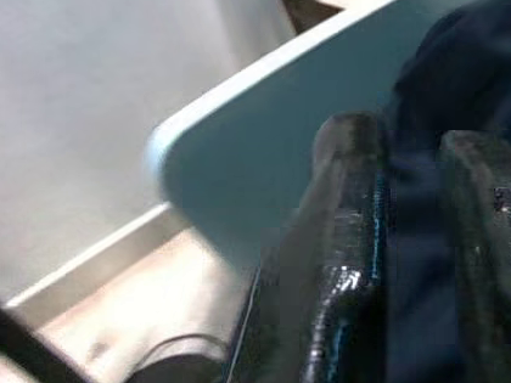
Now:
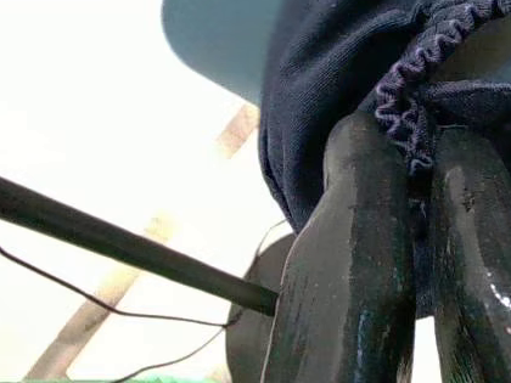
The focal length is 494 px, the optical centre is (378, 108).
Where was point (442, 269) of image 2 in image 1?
on the gripper
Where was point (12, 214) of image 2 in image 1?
out of view
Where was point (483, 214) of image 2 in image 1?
on the gripper
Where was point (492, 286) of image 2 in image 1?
on the gripper
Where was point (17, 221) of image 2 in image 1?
out of view
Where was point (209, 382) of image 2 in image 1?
out of view
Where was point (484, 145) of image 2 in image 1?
on the gripper
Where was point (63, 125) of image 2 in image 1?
out of view
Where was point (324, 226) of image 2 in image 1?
on the gripper
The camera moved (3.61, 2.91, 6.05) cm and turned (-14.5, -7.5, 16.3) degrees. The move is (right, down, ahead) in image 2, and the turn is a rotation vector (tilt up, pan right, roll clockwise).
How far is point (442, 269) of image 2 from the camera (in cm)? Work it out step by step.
In image 1: it moves with the camera, so can't triangulate
Depth by eye: about 6.6 cm
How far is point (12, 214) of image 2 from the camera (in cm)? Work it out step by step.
In image 1: out of view, so can't triangulate
Depth by eye: about 50.2 cm
